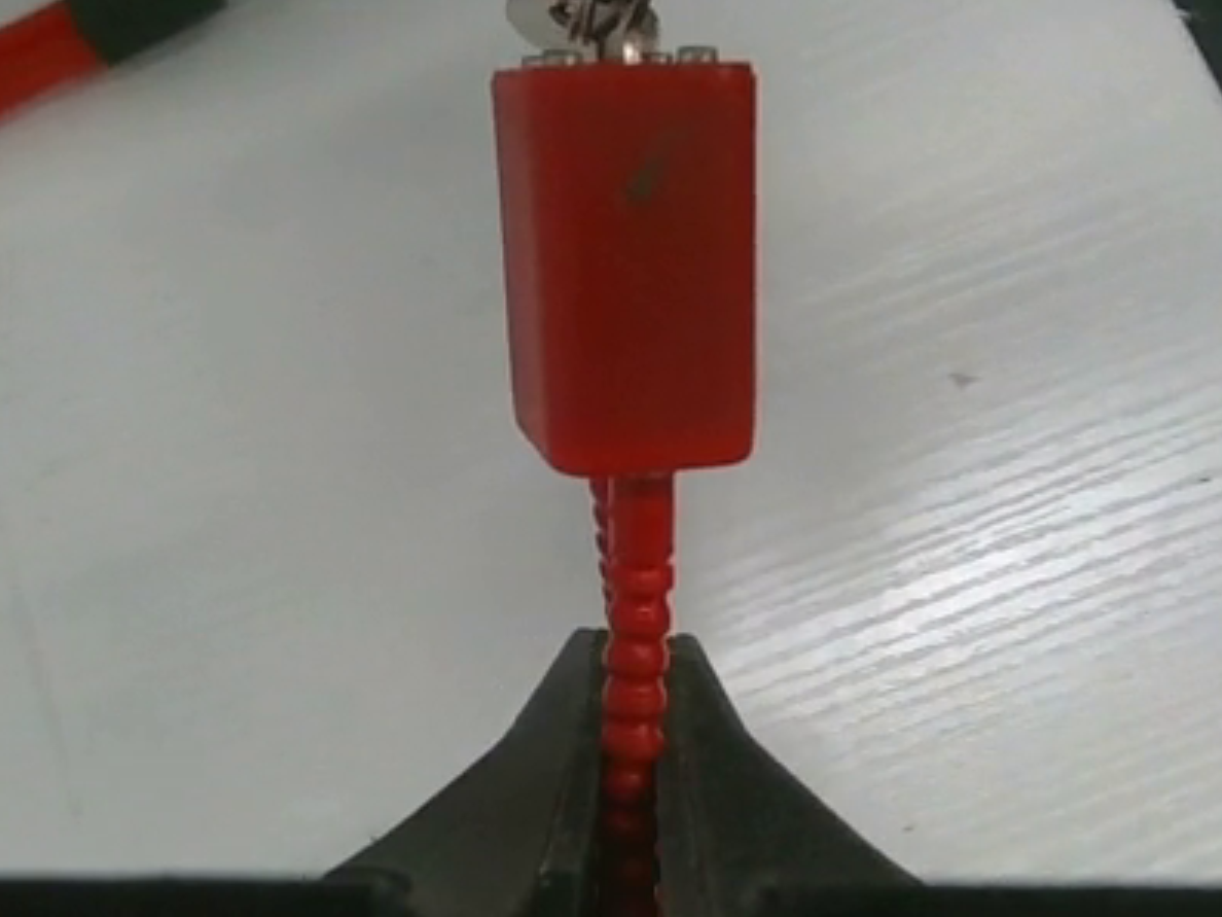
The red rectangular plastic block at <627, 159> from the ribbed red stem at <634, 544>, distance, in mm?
Roughly 31 mm.
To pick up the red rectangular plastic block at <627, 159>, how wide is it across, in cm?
Roughly 1.9 cm.
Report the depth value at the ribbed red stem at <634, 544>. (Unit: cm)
Roughly 9.9 cm.
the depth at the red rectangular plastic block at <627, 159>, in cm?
Roughly 8.6 cm.
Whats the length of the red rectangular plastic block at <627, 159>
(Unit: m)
Roughly 0.030 m.
